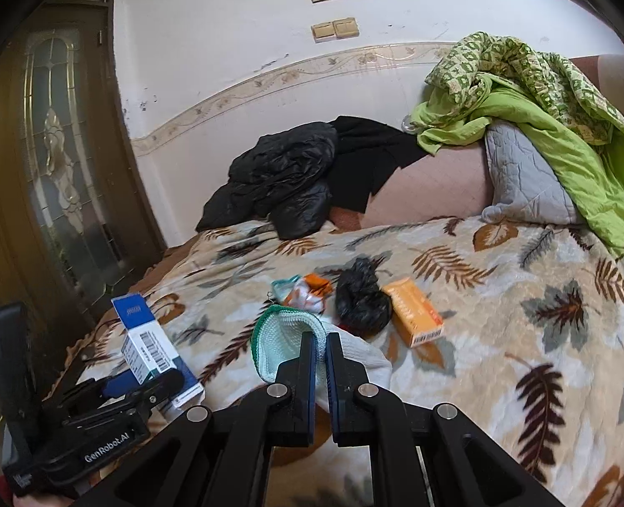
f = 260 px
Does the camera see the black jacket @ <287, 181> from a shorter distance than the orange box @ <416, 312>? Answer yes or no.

no

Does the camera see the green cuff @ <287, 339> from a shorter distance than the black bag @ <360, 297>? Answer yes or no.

yes

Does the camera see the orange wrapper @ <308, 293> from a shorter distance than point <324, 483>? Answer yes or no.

no

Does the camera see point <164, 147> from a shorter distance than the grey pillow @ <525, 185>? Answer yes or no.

no

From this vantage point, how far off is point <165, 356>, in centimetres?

I'd estimate 17.6 centimetres.

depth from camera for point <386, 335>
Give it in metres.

Close to 0.294 metres.

